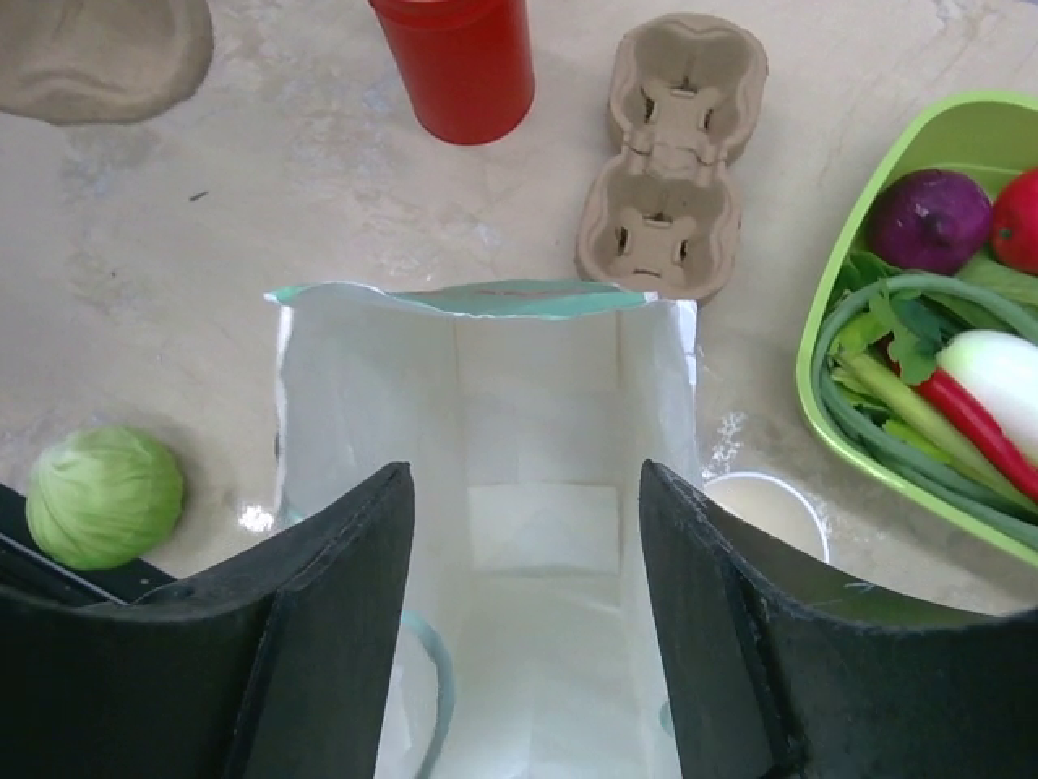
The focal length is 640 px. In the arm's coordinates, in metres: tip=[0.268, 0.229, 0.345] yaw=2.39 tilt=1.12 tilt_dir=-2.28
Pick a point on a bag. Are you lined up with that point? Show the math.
Bag: at (516, 534)
Going straight down, the gripper lands at: (569, 530)
Gap right in the picture ≈ -0.038 m
Gap up in the picture ≈ -0.002 m
Picture right, in the arm's axes = (cos(yaw), sin(yaw)) = (cos(2.39), sin(2.39)) = (-0.731, 0.683)
Picture up, in the arm's axes = (-sin(yaw), cos(yaw)) = (-0.683, -0.731)
Move = gap right × picture right + gap up × picture up = -0.038 × (-0.731, 0.683) + (-0.002) × (-0.683, -0.731) = (0.029, -0.024) m
New position = tip + move = (0.268, 0.229) + (0.029, -0.024) = (0.297, 0.205) m
Distance to move = √(0.029² + (-0.024)²) = 0.038 m
Lined up (within 0.02 m)? 0.038 ≥ 0.02, so no
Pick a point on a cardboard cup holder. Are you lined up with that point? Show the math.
Cardboard cup holder: at (665, 210)
Going straight down, the gripper lands at: (569, 530)
Gap right in the picture ≈ 0.076 m
Gap up in the picture ≈ 0.227 m
Picture right, in the arm's axes = (cos(yaw), sin(yaw)) = (cos(2.39), sin(2.39)) = (-0.731, 0.683)
Picture up, in the arm's axes = (-sin(yaw), cos(yaw)) = (-0.683, -0.731)
Move = gap right × picture right + gap up × picture up = 0.076 × (-0.731, 0.683) + 0.227 × (-0.683, -0.731) = (-0.211, -0.114) m
New position = tip + move = (0.268, 0.229) + (-0.211, -0.114) = (0.057, 0.115) m
Distance to move = √((-0.211)² + (-0.114)²) = 0.240 m
Lined up (within 0.02 m)? 0.240 ≥ 0.02, so no
